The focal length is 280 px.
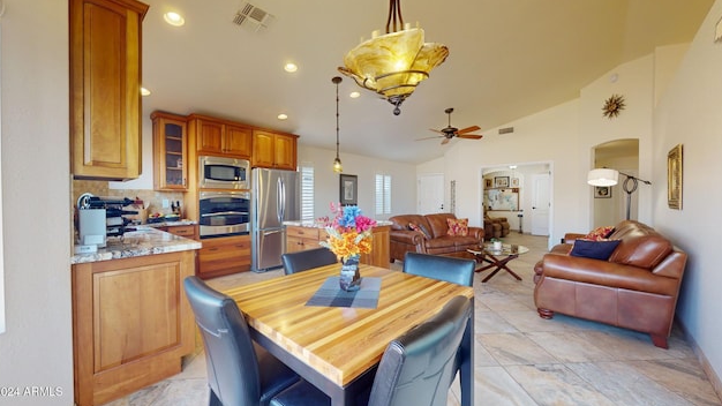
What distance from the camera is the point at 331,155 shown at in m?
6.42

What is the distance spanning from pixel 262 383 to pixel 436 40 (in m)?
3.53

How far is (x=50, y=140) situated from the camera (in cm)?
139

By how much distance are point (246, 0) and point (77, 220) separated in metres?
2.04

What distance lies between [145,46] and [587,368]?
4479mm

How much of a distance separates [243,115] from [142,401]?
3.54 m

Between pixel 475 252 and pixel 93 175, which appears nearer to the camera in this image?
pixel 93 175

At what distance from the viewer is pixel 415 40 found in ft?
4.54

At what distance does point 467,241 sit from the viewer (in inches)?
189

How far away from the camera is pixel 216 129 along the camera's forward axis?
13.1ft

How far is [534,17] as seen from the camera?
9.83ft

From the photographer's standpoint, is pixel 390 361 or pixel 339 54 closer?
pixel 390 361

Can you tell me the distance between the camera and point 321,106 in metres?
4.25

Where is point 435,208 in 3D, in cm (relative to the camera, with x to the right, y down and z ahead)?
(223, 16, 833)

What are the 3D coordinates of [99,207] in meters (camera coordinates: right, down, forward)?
(-1.68, 0.03, 1.79)

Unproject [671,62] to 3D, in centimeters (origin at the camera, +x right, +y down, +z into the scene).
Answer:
(434, -196, 388)

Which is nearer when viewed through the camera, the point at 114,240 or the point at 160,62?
the point at 114,240

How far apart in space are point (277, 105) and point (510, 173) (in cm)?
826

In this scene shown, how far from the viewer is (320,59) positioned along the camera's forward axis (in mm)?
3132

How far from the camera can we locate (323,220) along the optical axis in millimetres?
1484

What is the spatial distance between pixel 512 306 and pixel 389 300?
7.97ft

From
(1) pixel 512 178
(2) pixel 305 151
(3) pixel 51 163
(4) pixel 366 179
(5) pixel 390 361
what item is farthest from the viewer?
(1) pixel 512 178

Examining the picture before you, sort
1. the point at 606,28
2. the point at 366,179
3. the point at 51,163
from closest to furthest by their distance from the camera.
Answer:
1. the point at 51,163
2. the point at 606,28
3. the point at 366,179
